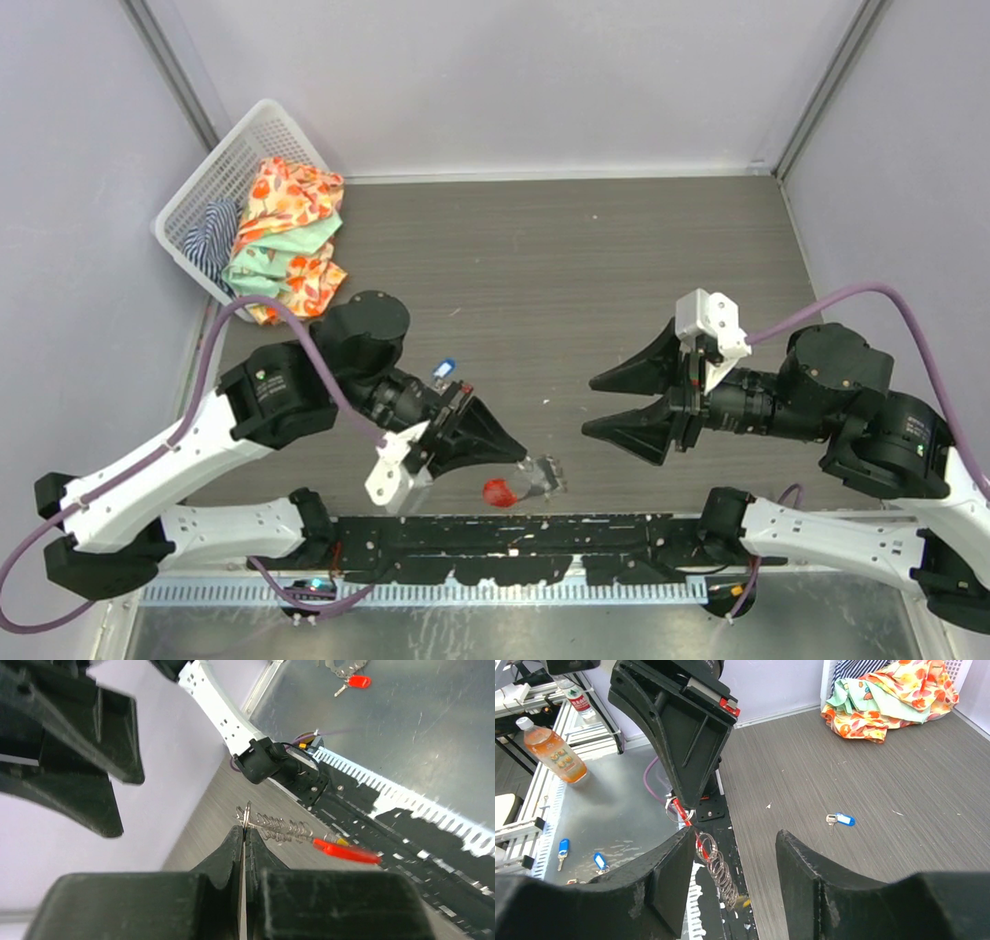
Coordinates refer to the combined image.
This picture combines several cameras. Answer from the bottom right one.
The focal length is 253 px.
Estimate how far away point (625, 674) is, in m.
0.182
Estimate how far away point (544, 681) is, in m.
1.119
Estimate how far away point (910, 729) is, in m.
0.709
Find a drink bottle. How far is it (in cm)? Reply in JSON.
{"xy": [553, 749], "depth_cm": 66.3}
